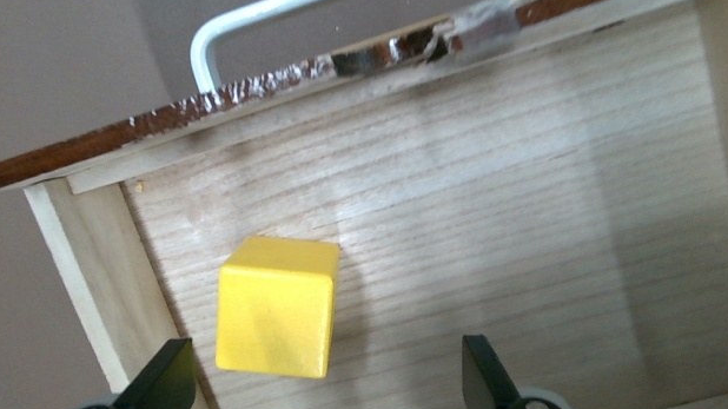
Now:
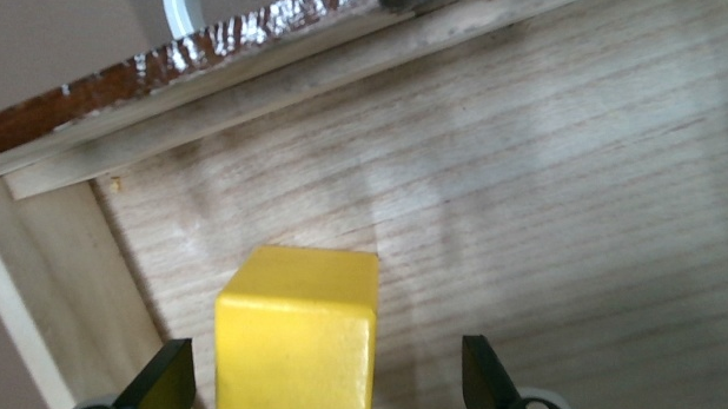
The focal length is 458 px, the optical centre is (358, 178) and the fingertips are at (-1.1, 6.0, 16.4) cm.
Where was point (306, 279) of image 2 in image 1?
[285, 258]
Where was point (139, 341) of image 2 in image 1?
[153, 307]
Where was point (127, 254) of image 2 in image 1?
[146, 240]
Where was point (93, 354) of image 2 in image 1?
[123, 311]
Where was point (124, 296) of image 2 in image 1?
[143, 272]
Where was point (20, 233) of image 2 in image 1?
[77, 218]
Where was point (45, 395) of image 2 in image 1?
[90, 336]
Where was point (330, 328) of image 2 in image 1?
[301, 290]
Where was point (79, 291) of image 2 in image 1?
[113, 265]
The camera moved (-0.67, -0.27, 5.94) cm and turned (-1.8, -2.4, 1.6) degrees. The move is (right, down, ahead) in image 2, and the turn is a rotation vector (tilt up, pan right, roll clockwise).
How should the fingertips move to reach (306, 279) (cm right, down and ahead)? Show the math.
Same point in image 1: (285, 258)
Lens distortion: small
Without the rotation = (285, 258) rotated by (1.8, 2.4, -1.6) degrees = (307, 245)
Parallax in y = 245 - 279 = -34 px
Pixels from centre = 245 - 178 = 67 px
Depth = (focal length * move down - pixels from centre * move ahead) / parallax = (458 * (-0.27) - 67 * 5.94) / (-34) = (-123.66 - 397.98) / (-34) = -521.64 / (-34) = 15.3 cm
Right of the camera = (x - centre x) * depth / focal length = (306 - 358) * 15.3 / 458 = -1.7 cm
Down from the camera = (y - centre y) * depth / focal length = (279 - 178) * 15.3 / 458 = 3.4 cm
Offset = (right, down, depth) - fingertips = (-1.7, 3.4, 15.3) - (-1.1, 6.0, 16.4) = (-0.6, -2.6, -1.1) cm
Is that point where the fingertips would close? no
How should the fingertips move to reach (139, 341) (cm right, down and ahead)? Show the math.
Same point in image 1: (153, 307)
Lens distortion: small
Without the rotation = (153, 307) rotated by (1.8, 2.4, -1.6) degrees = (181, 295)
Parallax in y = 295 - 341 = -46 px
Pixels from centre = 295 - 178 = 117 px
Depth = (focal length * move down - pixels from centre * move ahead) / parallax = (458 * (-0.27) - 117 * 5.94) / (-46) = (-123.66 - 694.98) / (-46) = -818.64 / (-46) = 17.8 cm
Right of the camera = (x - centre x) * depth / focal length = (139 - 358) * 17.8 / 458 = -8.5 cm
Down from the camera = (y - centre y) * depth / focal length = (341 - 178) * 17.8 / 458 = 6.3 cm
Offset = (right, down, depth) - fingertips = (-8.5, 6.3, 17.8) - (-1.1, 6.0, 16.4) = (-7.4, 0.3, 1.4) cm
Is that point where the fingertips would close? no
